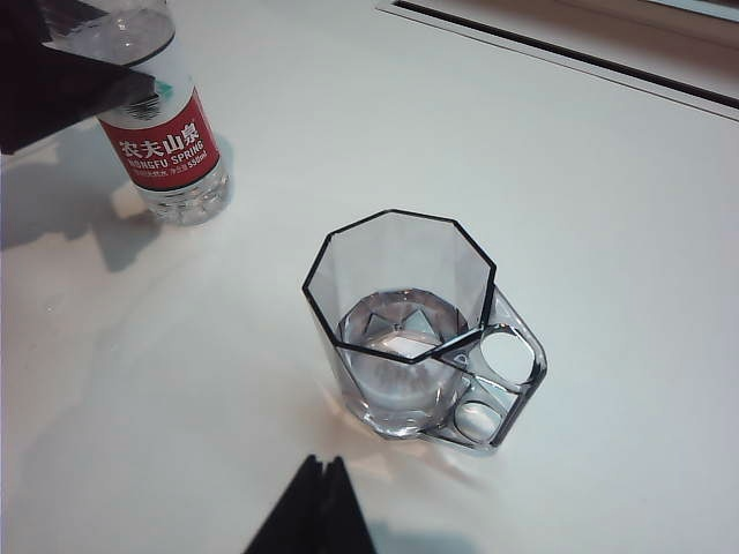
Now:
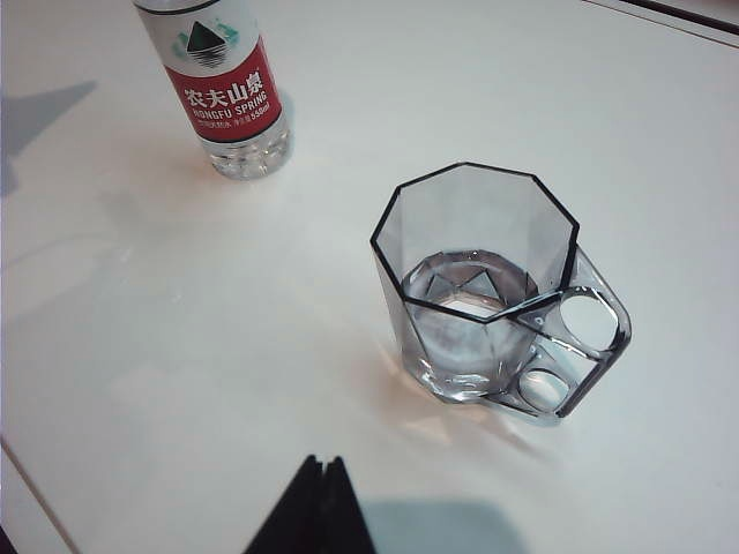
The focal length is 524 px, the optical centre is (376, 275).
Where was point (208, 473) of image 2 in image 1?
[149, 528]
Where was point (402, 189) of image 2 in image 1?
[333, 236]
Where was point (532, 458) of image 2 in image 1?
[471, 489]
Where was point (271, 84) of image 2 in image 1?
[208, 134]
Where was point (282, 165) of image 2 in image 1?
[222, 209]
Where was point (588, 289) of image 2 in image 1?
[506, 326]
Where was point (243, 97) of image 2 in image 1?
[178, 147]
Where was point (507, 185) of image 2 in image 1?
[431, 229]
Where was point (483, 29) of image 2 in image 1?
[414, 76]
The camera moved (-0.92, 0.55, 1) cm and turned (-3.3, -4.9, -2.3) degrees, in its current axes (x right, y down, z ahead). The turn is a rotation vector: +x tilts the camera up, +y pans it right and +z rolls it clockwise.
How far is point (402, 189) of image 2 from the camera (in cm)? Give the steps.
In image 1: (333, 236)
Lens distortion: small
With the camera's turn undone = (333, 236) rotated by (3.3, 4.9, 2.3) degrees = (380, 205)
Parallax in x = 380 − 402 = -22 px
Pixels from centre = 380 − 376 = 4 px
Depth = (focal length × move right − pixels from centre × move ahead) / parallax = (524 × (-0.92) − 4 × 1) / (-22) = (-482.08 − 4) / (-22) = -486.08 / (-22) = 22.1 cm
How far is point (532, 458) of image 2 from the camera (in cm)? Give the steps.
In image 1: (471, 489)
Lens distortion: small
With the camera's turn undone = (471, 489) rotated by (3.3, 4.9, 2.3) degrees = (507, 463)
Parallax in x = 507 − 532 = -25 px
Pixels from centre = 507 − 376 = 131 px
Depth = (focal length × move right − pixels from centre × move ahead) / parallax = (524 × (-0.92) − 131 × 1) / (-25) = (-482.08 − 131) / (-25) = -613.08 / (-25) = 24.5 cm
